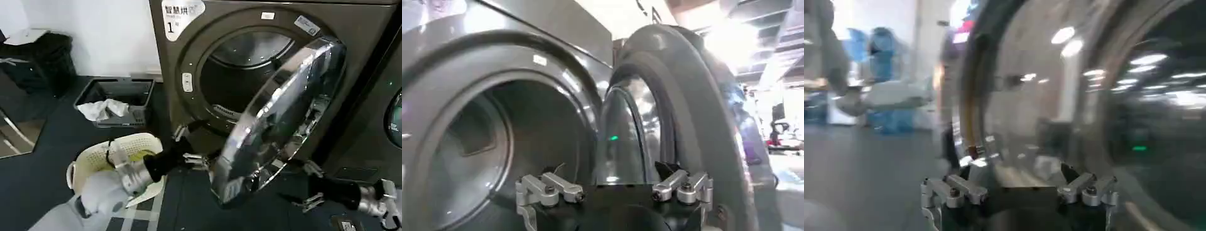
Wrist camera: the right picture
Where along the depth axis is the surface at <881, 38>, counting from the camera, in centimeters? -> Approx. 120.4 centimetres.
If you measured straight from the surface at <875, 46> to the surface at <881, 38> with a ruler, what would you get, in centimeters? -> Approx. 5.5 centimetres.
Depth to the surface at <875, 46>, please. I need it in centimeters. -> Approx. 119.6 centimetres.
